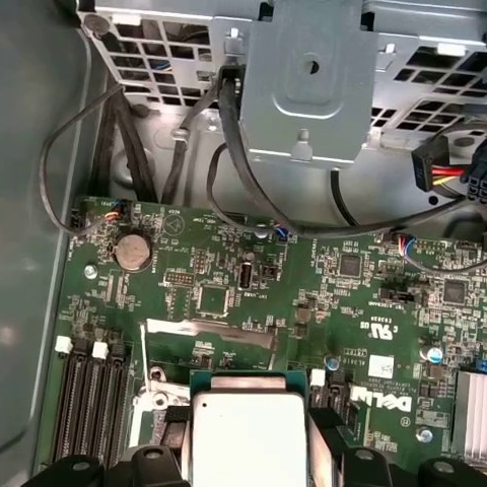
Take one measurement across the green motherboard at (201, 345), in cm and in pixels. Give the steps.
Real span ≈ 22.5 cm
Edge pixels: (55, 329), (456, 374)
Span in the image = √((456 - 55)² + (374 - 329)²) = 404 px
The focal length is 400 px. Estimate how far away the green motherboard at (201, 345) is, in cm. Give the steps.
Distance from the camera = focal length × real span / span in the image = 400 × 22.5 / 404 = 22.3 cm
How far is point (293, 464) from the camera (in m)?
0.121
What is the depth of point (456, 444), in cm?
21.0
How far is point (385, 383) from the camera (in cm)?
21.8
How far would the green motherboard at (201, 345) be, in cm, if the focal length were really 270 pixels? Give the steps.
Distance from the camera = focal length × real span / span in the image = 270 × 22.5 / 404 = 15.0 cm
